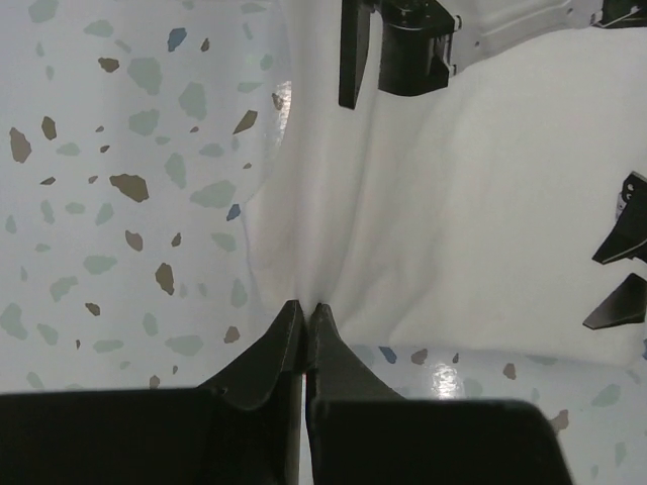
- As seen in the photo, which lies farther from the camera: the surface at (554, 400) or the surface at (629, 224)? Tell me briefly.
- The surface at (554, 400), by depth.
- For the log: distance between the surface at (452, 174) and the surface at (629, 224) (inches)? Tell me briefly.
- Roughly 3.8 inches.
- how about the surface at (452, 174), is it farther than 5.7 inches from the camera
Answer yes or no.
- Yes.
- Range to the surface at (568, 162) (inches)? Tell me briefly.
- Around 8.3 inches.
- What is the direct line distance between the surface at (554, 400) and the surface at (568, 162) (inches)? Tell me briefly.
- Roughly 5.6 inches in a straight line.
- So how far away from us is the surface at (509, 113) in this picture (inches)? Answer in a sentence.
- The camera is 8.3 inches from the surface at (509, 113).
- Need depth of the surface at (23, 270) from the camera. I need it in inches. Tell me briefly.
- About 9.2 inches.
